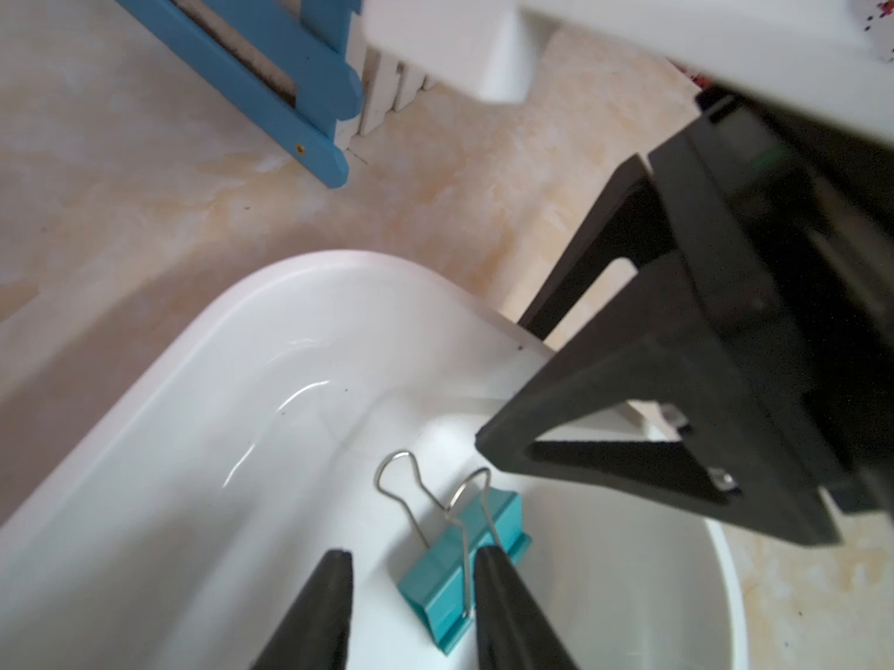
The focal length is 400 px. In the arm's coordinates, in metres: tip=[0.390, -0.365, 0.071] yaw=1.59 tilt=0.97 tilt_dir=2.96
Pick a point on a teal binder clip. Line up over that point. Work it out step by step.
Teal binder clip: at (436, 587)
Spot straight below the gripper: (368, 567)
Gap right in the picture ≈ 0.022 m
Gap up in the picture ≈ -0.005 m
Picture right, in the arm's axes = (cos(yaw), sin(yaw)) = (cos(1.59), sin(1.59)) = (-0.019, 1.000)
Picture up, in the arm's axes = (-sin(yaw), cos(yaw)) = (-1.000, -0.019)
Move = gap right * picture right + gap up * picture up = 0.022 * (-0.019, 1.000) + (-0.005) * (-1.000, -0.019) = (0.005, 0.022) m
Goal = tip + move = (0.390, -0.365) + (0.005, 0.022) = (0.395, -0.343) m
Distance to move = sqrt(0.005^2 + 0.022^2) = 0.023 m
Lined up before moving (within 0.02 m)? 0.023 >= 0.02, so no
